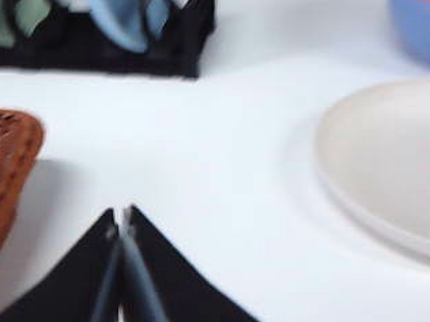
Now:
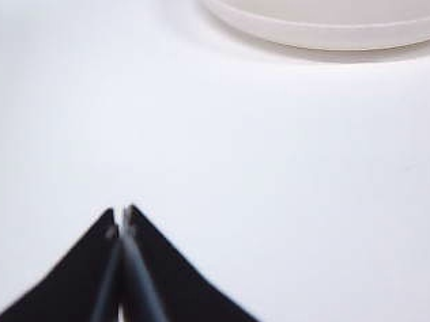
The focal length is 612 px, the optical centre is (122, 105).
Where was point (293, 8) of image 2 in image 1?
[414, 194]
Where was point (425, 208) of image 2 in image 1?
out of view
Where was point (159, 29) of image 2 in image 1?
[279, 196]
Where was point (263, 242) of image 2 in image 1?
out of view
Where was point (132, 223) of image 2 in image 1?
on the gripper
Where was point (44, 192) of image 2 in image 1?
out of view
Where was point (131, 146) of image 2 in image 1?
out of view
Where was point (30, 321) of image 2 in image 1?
on the gripper
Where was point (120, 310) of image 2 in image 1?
on the gripper
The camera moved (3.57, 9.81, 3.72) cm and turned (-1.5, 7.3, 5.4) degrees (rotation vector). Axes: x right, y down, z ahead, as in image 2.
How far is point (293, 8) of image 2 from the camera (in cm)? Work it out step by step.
In image 1: (414, 194)
Lens distortion: small
Without the rotation = (414, 194) rotated by (1.5, -7.3, -5.4) degrees = (329, 151)
Disparity in y = 151 - 8 = 143 px
Pixels from centre = 151 - 105 = 46 px
Depth = (focal length * move down - pixels from centre * move ahead) / disparity = (612 * 9.81 - 46 * 3.72) / 143 = (6003.72 - 171.12) / 143 = 5832.6 / 143 = 40.8 cm
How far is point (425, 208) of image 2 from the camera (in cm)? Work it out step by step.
In image 1: out of view, so can't triangulate
Depth by eye ≈ 25.7 cm
